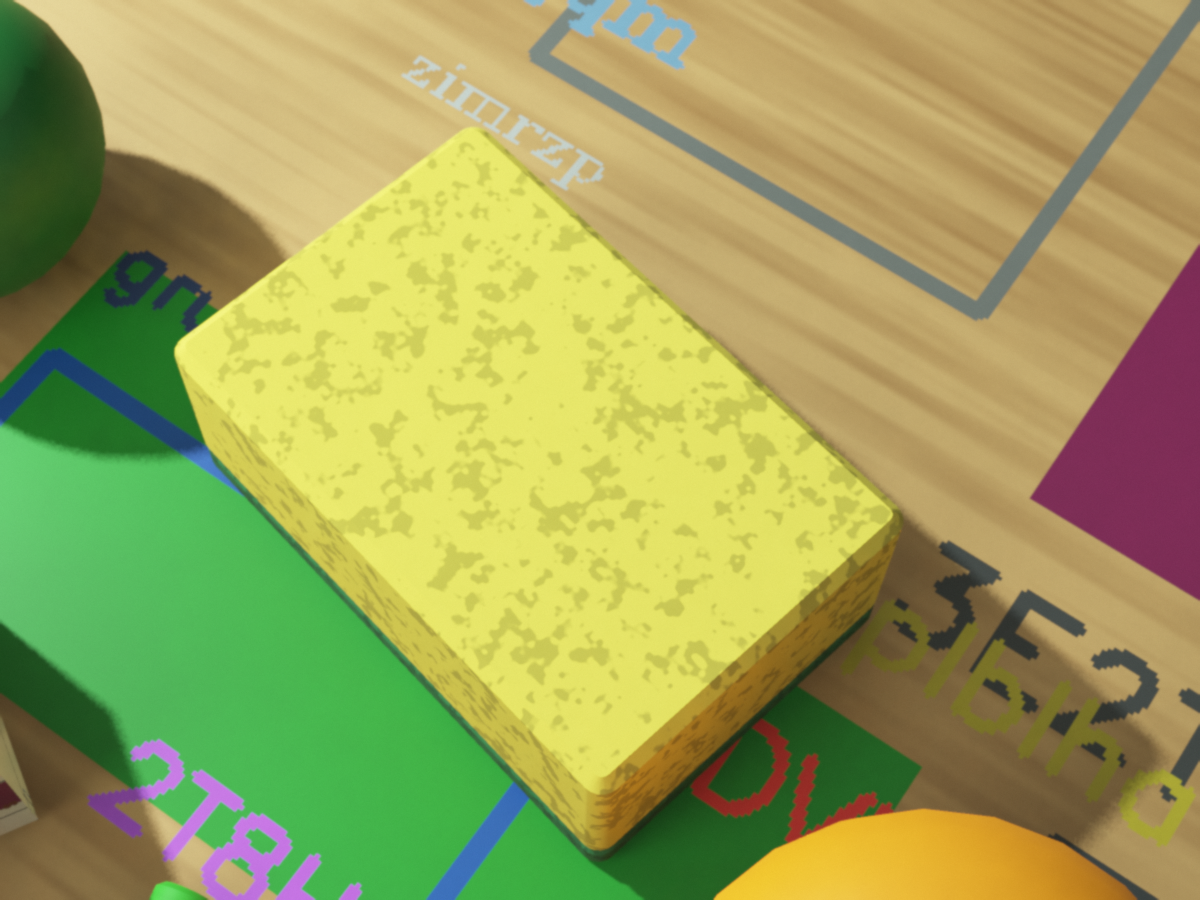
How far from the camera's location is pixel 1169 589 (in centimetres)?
35.0

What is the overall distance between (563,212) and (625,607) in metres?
0.07

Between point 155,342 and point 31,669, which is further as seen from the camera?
point 155,342

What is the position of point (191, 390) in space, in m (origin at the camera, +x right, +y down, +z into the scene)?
(-0.066, -0.010, 0.329)

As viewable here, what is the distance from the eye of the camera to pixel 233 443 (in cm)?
33.1

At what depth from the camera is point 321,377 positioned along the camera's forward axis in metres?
0.32

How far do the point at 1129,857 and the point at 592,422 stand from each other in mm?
113

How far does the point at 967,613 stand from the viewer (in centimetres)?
34.8

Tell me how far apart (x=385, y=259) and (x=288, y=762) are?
0.276ft

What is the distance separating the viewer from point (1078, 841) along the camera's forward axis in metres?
0.33

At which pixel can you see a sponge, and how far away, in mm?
(539, 485), 312 mm

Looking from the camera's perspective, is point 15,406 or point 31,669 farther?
point 15,406

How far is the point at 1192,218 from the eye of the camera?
384 millimetres

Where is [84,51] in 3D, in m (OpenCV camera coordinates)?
(-0.101, -0.078, 0.397)

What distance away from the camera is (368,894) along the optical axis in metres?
0.33

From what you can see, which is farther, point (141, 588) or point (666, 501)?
point (141, 588)

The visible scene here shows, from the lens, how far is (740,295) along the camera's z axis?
1.230 ft

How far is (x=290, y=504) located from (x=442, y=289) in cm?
4.2
